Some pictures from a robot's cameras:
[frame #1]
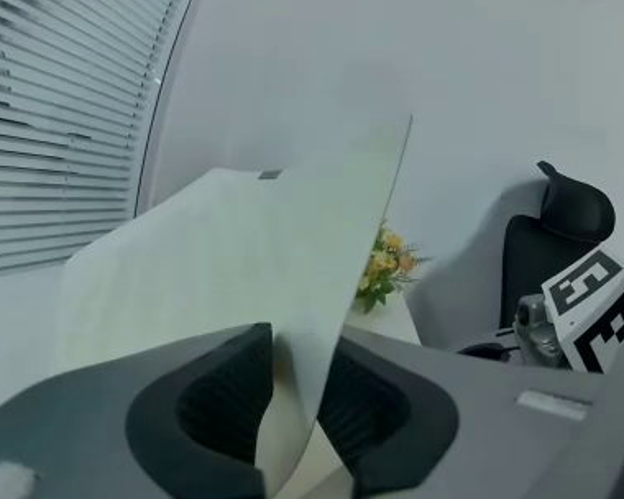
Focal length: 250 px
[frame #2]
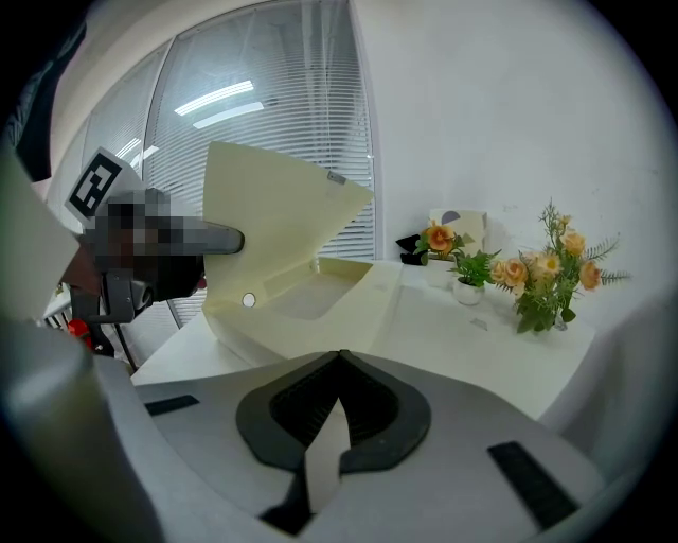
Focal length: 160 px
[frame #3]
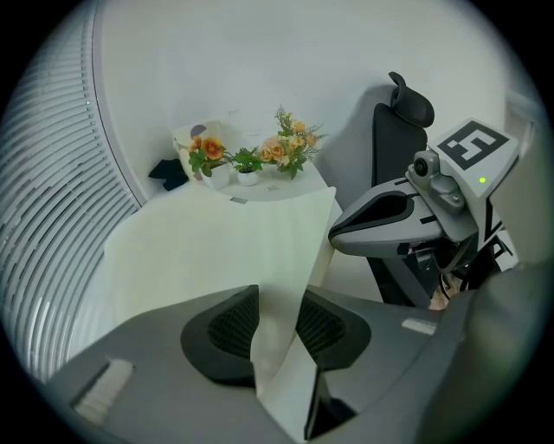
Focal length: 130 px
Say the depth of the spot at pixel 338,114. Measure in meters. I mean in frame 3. 0.398 metres
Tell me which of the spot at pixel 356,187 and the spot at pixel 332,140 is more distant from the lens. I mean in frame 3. The spot at pixel 356,187
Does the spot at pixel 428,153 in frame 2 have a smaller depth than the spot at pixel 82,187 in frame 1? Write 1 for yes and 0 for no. 0
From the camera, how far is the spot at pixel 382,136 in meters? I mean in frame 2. 0.480 metres
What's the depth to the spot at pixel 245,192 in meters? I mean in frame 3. 0.336 metres
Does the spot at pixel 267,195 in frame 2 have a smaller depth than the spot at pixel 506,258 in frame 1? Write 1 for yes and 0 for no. 1
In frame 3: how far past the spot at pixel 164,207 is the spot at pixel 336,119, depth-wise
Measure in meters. 0.143 metres
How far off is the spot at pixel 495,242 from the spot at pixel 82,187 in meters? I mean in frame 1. 0.954 metres
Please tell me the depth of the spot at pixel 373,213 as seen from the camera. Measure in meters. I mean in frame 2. 0.580 metres
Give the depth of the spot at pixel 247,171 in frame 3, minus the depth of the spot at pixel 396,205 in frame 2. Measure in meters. -0.223 metres
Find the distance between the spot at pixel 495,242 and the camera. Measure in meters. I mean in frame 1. 0.596 metres
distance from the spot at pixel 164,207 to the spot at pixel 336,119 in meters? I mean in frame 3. 0.653 metres
